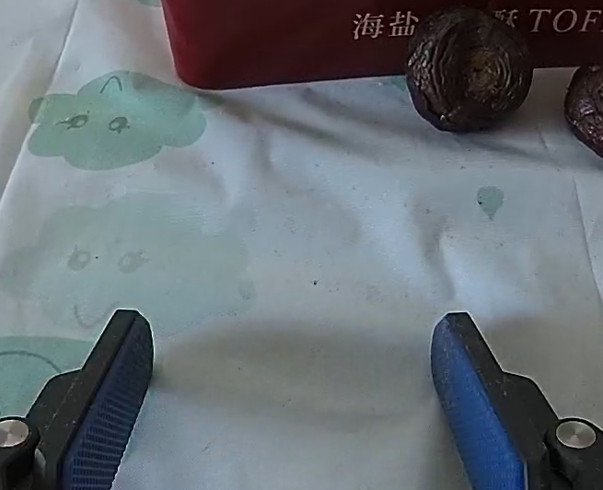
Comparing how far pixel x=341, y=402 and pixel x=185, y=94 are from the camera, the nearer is pixel x=341, y=402.
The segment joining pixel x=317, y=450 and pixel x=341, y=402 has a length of 0.012 meters.
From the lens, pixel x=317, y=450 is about 0.115 meters away.
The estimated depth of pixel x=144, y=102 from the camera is 0.176 meters.
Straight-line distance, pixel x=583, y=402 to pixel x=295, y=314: 0.072 meters.
